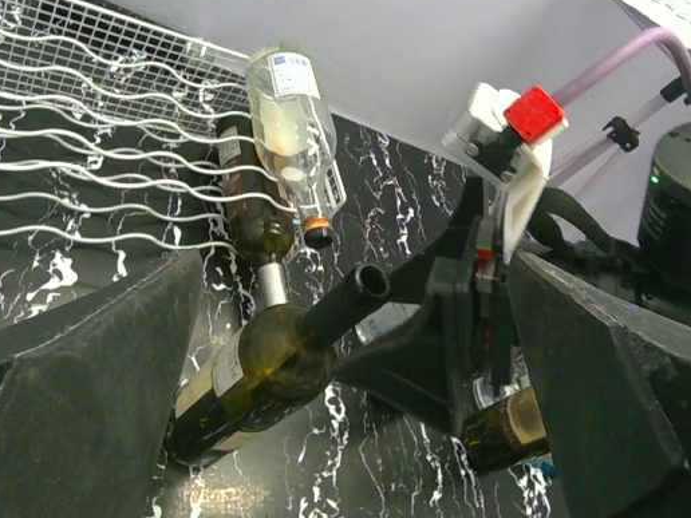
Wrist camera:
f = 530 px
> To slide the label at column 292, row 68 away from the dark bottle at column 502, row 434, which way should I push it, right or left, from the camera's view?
left
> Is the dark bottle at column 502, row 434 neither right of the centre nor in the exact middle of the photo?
no
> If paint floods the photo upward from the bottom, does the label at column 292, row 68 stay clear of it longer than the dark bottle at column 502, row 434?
yes
